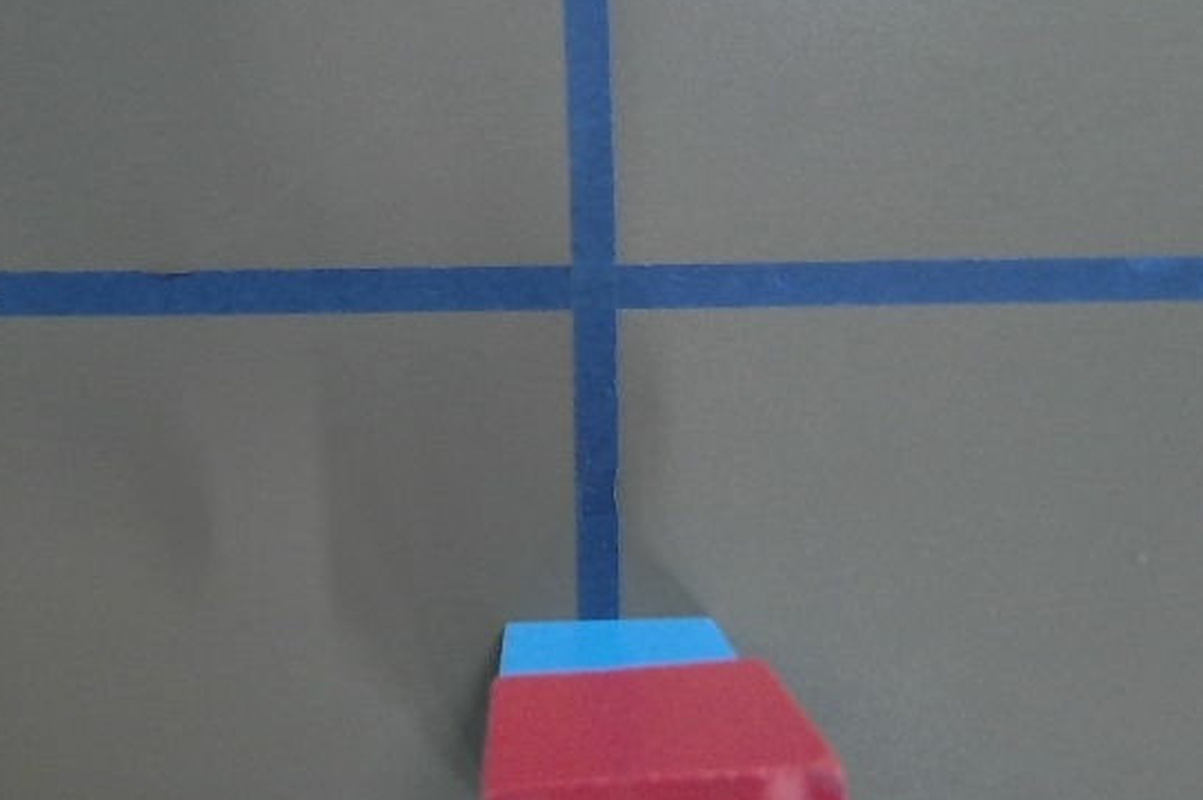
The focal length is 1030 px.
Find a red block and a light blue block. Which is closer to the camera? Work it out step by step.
Red block: pixel (661, 798), depth ≈ 15.2 cm
Light blue block: pixel (588, 641), depth ≈ 22.7 cm
Compare the depths: 15.2 < 22.7
Closer: red block
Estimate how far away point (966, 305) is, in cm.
23.7
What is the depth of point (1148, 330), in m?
0.24
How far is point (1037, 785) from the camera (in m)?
0.24
